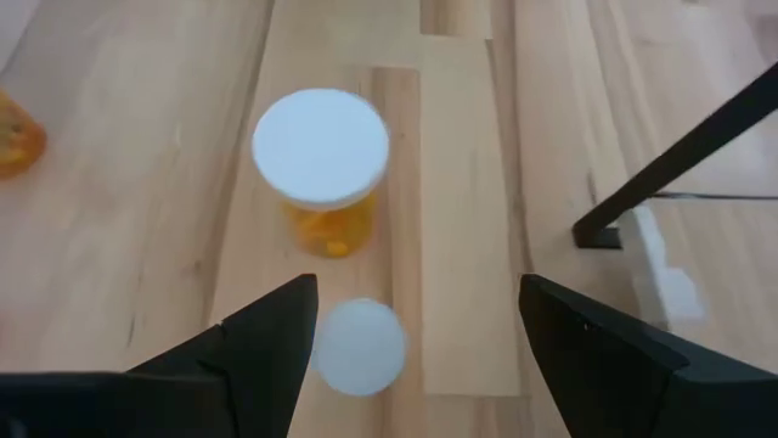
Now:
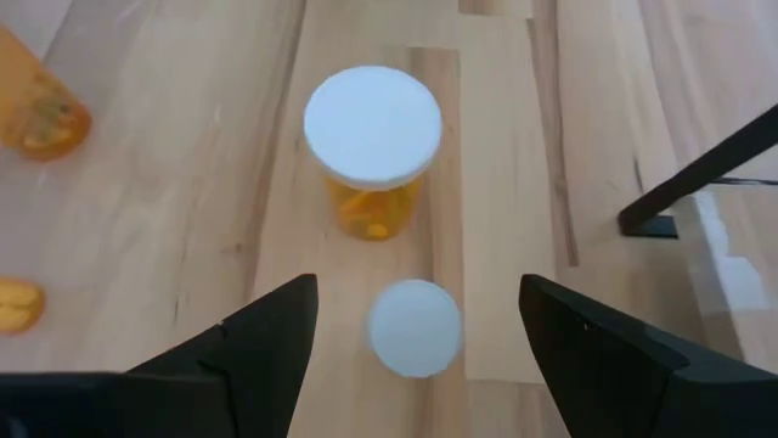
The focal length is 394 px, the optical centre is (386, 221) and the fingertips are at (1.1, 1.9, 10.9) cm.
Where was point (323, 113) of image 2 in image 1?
[272, 136]
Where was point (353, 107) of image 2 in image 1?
[301, 130]
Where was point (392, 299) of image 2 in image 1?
[341, 318]
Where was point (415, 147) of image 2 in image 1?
[362, 169]
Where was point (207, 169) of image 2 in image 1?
[166, 189]
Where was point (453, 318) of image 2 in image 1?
[398, 337]
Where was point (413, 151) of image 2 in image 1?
[361, 172]
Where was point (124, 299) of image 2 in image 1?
[78, 320]
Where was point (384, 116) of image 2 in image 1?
[333, 138]
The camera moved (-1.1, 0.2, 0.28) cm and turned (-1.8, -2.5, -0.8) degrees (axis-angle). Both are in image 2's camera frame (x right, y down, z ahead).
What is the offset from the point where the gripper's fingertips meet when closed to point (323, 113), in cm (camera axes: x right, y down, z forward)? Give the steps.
Same point in image 1: (272, 136)
Lens distortion: small
Without the rotation = (272, 136) rotated by (1.8, 2.5, 0.8) degrees = (291, 123)
Parallax in x = 291 - 323 = -32 px
Pixels from centre = 291 - 386 = -95 px
Depth = (focal length * move right - pixels from centre * move ahead) / parallax = (394 * (-1.1) - (-95) * 0.28) / (-32) = (-433.4 - (-26.6)) / (-32) = -406.8 / (-32) = 12.7 cm
Right of the camera = (x - centre x) * depth / focal length = (323 - 386) * 12.7 / 394 = -2.0 cm
Down from the camera = (y - centre y) * depth / focal length = (113 - 221) * 12.7 / 394 = -3.5 cm
Offset = (right, down, depth) - fingertips = (-2.0, -3.5, 12.7) - (1.1, 1.9, 10.9) = (-3.1, -5.4, 1.8) cm
Would closing now pinch that exact spot? no
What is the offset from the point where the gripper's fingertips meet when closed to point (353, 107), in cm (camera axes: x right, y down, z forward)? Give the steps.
Same point in image 1: (301, 130)
Lens distortion: small
Without the rotation = (301, 130) rotated by (1.8, 2.5, 0.8) degrees = (320, 117)
Parallax in x = 320 - 353 = -33 px
Pixels from centre = 320 - 386 = -66 px
Depth = (focal length * move right - pixels from centre * move ahead) / parallax = (394 * (-1.1) - (-66) * 0.28) / (-33) = (-433.4 - (-18.48)) / (-33) = -414.92 / (-33) = 12.6 cm
Right of the camera = (x - centre x) * depth / focal length = (353 - 386) * 12.6 / 394 = -1.1 cm
Down from the camera = (y - centre y) * depth / focal length = (107 - 221) * 12.6 / 394 = -3.6 cm
Offset = (right, down, depth) - fingertips = (-1.1, -3.6, 12.6) - (1.1, 1.9, 10.9) = (-2.2, -5.5, 1.7) cm
Would closing now pinch that exact spot? no
